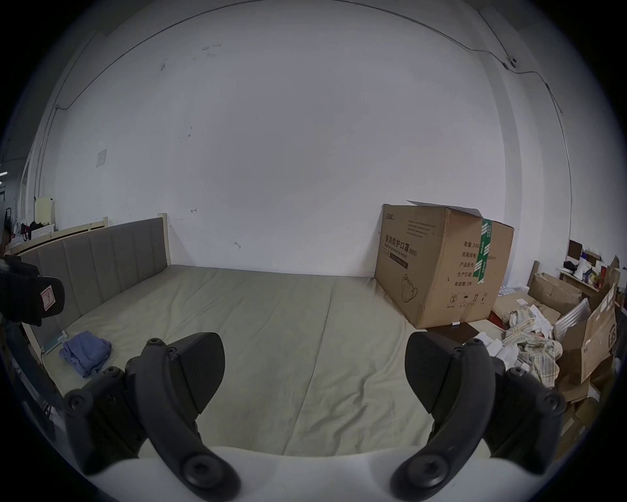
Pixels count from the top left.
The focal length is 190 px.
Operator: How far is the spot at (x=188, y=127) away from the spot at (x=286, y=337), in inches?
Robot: 56.8 inches
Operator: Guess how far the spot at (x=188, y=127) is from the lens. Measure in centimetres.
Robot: 91.9 centimetres
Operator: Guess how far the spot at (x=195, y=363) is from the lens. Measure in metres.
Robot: 0.061 metres
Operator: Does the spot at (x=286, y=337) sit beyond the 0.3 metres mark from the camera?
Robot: yes
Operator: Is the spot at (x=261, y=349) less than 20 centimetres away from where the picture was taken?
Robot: no
